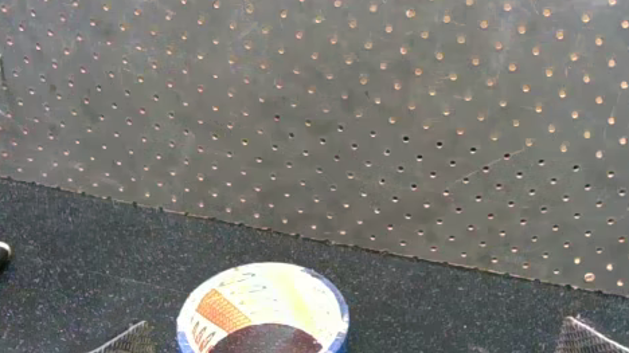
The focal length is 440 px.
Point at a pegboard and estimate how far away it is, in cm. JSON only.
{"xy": [518, 125], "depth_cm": 31.9}
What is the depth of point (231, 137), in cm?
36.2
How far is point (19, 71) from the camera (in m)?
0.370
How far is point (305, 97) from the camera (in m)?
0.338
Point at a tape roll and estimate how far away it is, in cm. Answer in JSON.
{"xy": [265, 314], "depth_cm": 28.3}
